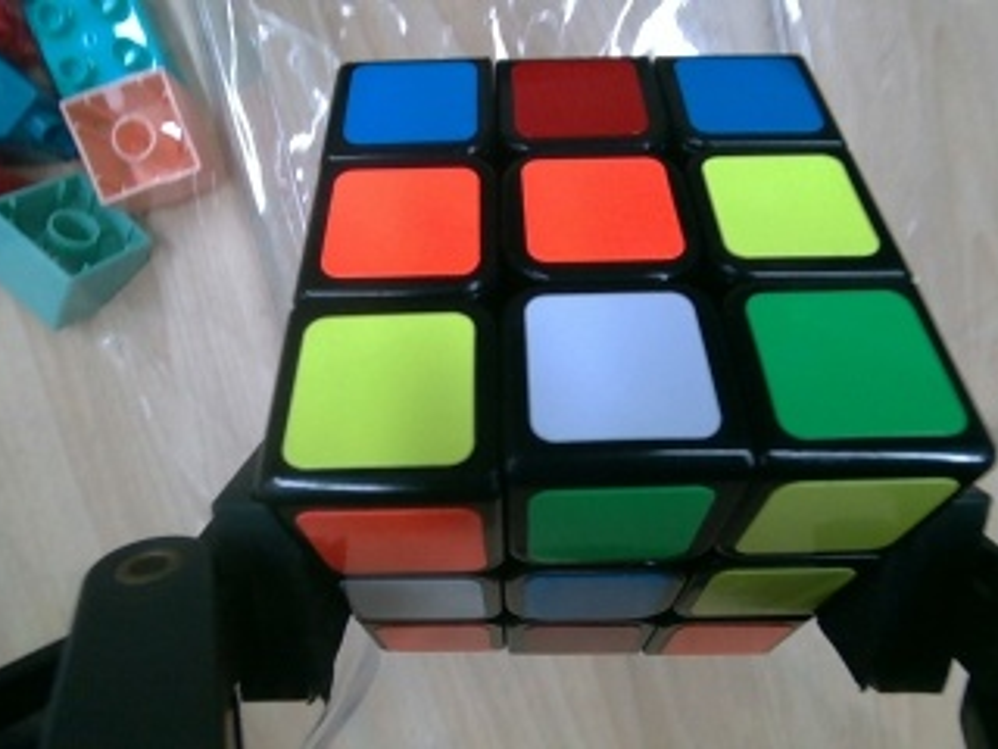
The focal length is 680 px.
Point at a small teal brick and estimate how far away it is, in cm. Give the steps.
Position in the image: (63, 254)
Edge pixels: (10, 289), (96, 203)
Apparent size = √((96 - 10)² + (289 - 203)²) = 122 px
Physical size ≈ 3.6 cm
Depth = focal length · physical size / apparent size = 680 · 3.6 / 122 = 20.1 cm
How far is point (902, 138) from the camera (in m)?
0.237
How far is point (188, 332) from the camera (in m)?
0.226
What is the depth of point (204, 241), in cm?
22.4
